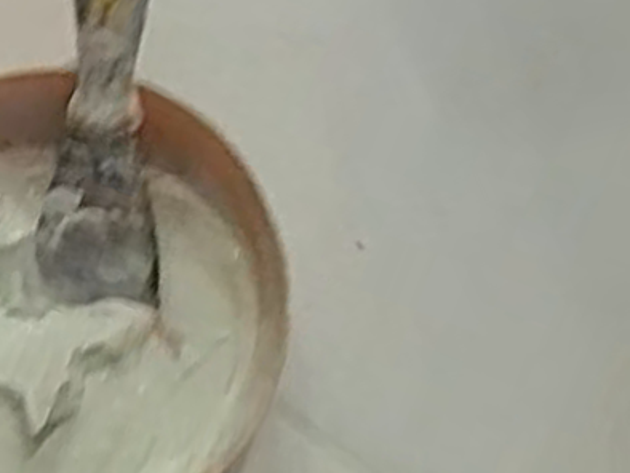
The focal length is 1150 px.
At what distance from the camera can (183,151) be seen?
51.4 centimetres

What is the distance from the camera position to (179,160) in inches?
20.38

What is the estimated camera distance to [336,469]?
1.767 ft

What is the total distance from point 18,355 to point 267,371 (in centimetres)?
11.0

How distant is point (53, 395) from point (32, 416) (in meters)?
0.013

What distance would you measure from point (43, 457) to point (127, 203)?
4.59 inches

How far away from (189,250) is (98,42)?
0.365ft

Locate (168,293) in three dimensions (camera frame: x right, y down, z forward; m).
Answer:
(-0.067, 0.026, 0.526)

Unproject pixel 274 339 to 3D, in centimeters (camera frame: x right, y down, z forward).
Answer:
(-1.8, 4.5, 50.6)

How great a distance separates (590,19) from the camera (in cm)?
58.6

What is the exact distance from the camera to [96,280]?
20.49 inches

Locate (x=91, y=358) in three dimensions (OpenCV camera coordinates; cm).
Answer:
(-9.9, 5.4, 50.7)

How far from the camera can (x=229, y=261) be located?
537mm

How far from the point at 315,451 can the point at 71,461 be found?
0.113m

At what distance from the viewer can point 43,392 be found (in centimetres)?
49.1

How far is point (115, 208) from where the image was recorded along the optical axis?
0.511 m

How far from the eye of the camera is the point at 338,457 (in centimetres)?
53.9
